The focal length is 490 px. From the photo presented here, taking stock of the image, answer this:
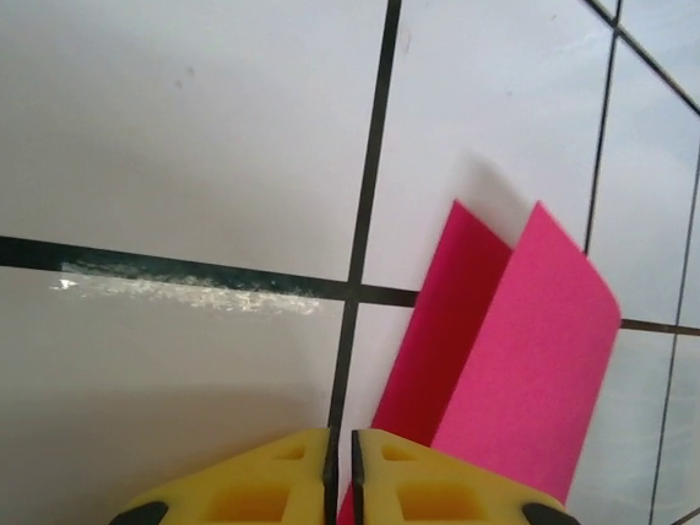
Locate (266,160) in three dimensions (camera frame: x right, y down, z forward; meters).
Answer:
(-0.015, -0.018, 0.087)

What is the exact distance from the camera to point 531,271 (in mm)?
127

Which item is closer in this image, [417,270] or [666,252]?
[417,270]

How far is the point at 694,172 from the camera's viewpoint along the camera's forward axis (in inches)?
8.94

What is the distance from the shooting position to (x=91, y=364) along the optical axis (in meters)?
0.071

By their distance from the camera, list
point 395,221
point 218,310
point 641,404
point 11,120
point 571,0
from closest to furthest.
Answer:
point 11,120
point 218,310
point 395,221
point 571,0
point 641,404

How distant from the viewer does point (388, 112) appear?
0.105m

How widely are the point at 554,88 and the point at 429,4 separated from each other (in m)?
0.056

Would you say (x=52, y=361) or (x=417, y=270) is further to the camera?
(x=417, y=270)

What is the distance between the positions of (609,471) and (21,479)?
20.3 centimetres

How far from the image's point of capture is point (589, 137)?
161 millimetres

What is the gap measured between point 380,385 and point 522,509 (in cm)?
4.9

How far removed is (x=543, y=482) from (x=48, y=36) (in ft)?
0.533

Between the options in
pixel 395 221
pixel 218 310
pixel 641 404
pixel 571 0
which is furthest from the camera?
pixel 641 404

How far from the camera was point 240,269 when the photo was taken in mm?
85

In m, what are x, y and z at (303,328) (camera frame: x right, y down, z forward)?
(-0.009, 0.013, 0.094)

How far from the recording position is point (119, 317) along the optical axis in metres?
0.073

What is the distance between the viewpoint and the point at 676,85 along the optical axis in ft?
0.673

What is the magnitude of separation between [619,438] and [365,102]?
0.578ft

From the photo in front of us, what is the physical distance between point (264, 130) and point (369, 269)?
0.119 ft

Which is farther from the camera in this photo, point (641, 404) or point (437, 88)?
point (641, 404)

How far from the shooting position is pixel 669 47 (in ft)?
0.651

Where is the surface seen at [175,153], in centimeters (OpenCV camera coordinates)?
(-2.8, -1.7, 7.7)
